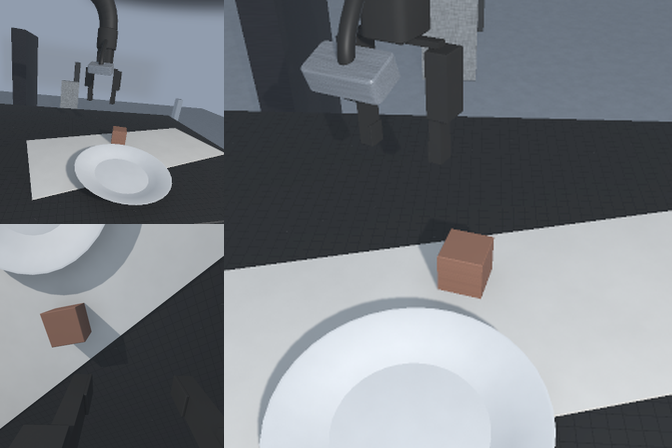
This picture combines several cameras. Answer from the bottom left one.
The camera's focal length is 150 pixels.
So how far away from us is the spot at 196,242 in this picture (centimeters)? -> 18.8 cm
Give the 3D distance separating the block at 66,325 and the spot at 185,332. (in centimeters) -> 18.0 cm
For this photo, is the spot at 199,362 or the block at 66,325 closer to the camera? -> The block at 66,325
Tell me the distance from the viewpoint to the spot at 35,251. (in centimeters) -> 19.4 cm
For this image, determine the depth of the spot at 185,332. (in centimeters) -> 23.2 cm
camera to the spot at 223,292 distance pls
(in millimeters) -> 208 mm
